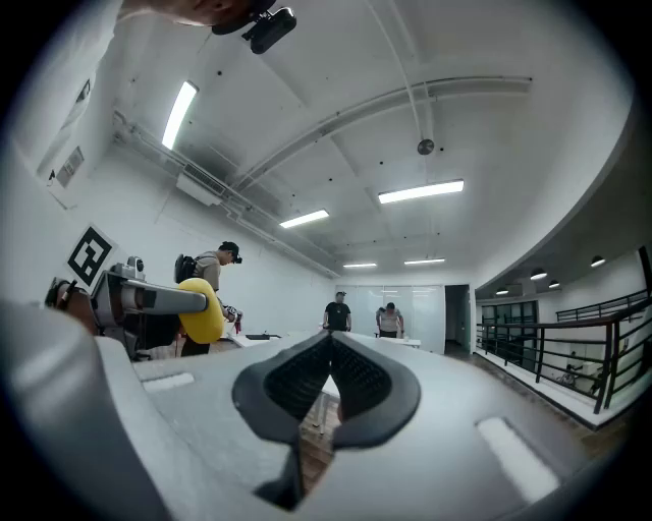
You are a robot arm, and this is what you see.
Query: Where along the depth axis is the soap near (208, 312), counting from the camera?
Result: approximately 0.161 m
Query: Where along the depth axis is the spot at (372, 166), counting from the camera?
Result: approximately 2.452 m
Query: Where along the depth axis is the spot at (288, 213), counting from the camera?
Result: approximately 4.135 m
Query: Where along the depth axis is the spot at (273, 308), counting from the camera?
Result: approximately 4.111 m
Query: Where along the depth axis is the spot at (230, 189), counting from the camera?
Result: approximately 2.394 m
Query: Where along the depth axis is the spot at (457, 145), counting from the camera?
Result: approximately 1.652 m
